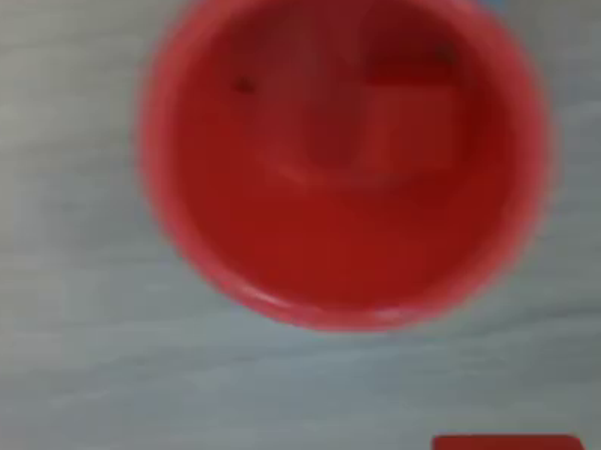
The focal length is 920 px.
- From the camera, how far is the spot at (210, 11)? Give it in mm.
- Looks like 204 millimetres.
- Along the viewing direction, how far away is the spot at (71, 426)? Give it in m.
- 0.355 metres.
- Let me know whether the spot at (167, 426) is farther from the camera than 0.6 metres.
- no
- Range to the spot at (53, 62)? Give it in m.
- It's roughly 0.284 metres from the lens.
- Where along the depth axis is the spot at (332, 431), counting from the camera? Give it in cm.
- Depth: 34.9 centimetres.
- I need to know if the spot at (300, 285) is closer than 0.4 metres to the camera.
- yes
